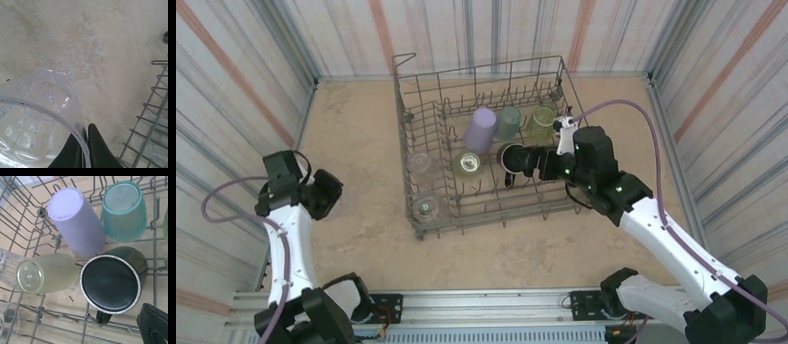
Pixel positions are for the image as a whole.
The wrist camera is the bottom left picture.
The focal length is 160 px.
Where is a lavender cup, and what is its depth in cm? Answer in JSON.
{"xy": [74, 221], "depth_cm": 24.1}
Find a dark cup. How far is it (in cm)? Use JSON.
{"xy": [111, 282], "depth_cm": 20.7}
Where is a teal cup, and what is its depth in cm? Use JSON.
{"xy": [124, 211], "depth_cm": 22.7}
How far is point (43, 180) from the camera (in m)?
0.714
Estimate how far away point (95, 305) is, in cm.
21.9
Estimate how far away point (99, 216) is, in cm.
42.7
